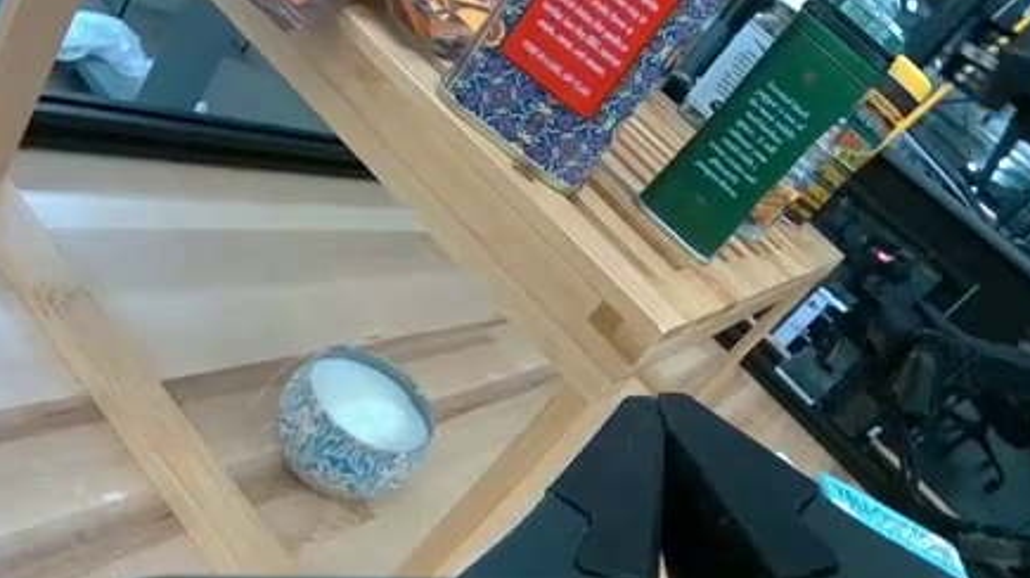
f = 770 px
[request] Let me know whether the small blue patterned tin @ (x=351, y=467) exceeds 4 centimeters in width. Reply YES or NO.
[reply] YES.
